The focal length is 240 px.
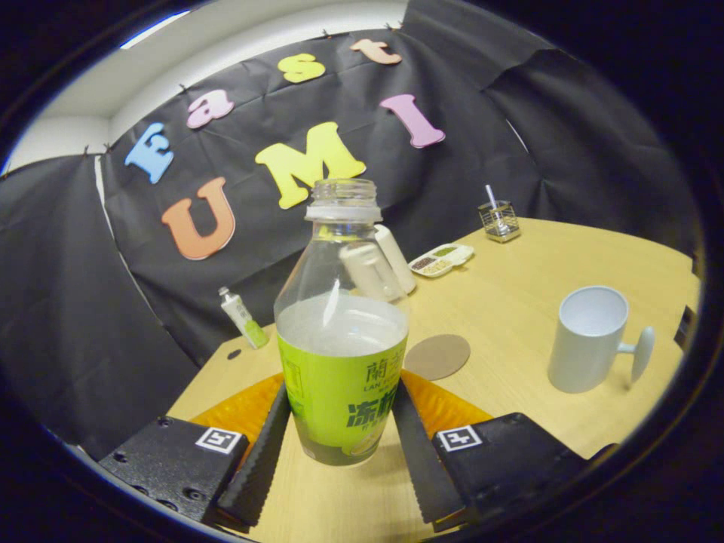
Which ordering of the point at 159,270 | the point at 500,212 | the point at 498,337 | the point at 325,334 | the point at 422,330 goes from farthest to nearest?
the point at 159,270 → the point at 500,212 → the point at 422,330 → the point at 498,337 → the point at 325,334

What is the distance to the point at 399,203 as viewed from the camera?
79.4cm

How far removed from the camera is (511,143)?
756mm

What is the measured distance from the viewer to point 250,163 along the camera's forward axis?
2.358 ft

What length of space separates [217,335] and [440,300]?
2.646 feet

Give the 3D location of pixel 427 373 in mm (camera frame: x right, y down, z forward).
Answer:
(87, 149, 277)

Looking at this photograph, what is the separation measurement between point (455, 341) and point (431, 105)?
0.98 m

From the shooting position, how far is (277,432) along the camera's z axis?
8.1cm

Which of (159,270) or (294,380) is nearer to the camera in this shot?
(294,380)

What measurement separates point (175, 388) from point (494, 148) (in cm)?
165.0

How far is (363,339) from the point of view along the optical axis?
8.9 centimetres

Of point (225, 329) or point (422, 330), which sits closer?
point (422, 330)

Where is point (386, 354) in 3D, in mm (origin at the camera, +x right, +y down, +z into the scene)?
(10, 38, 92)

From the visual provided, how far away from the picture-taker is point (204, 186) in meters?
0.70

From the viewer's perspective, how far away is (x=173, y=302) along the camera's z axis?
71.4 centimetres

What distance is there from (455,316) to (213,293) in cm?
78.6

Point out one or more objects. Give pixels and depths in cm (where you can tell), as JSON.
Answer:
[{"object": "small divided tray", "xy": [441, 259], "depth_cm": 62.0}, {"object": "bottle", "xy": [341, 332], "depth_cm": 8.9}, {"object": "white cup", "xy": [587, 339]}, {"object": "pale wooden worktop", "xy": [533, 317], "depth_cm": 27.2}, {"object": "round brown coaster", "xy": [437, 356], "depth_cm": 30.3}, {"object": "small green-and-white tube", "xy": [243, 317], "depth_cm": 55.9}]

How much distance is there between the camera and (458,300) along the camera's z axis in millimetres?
430
